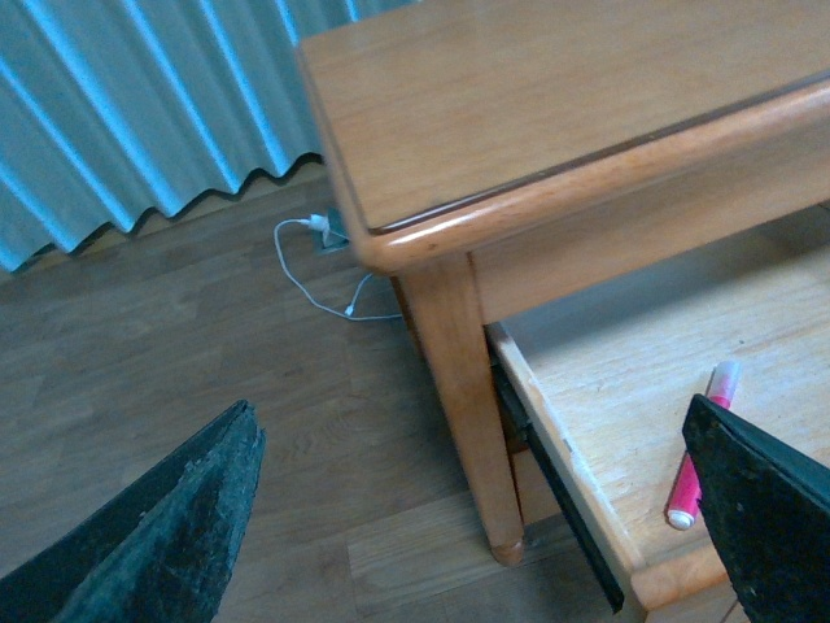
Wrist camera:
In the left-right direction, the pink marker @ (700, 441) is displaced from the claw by 44 mm to the right.
